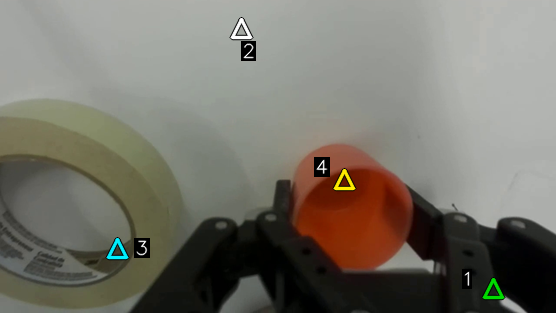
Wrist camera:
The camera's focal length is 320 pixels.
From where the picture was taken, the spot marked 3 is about 19 centimetres away.
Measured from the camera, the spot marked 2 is 15 centimetres away.
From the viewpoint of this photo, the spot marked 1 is 8 centimetres away.
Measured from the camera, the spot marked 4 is 18 centimetres away.
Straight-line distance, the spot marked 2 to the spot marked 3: 15 centimetres.
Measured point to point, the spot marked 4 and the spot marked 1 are 10 centimetres apart.
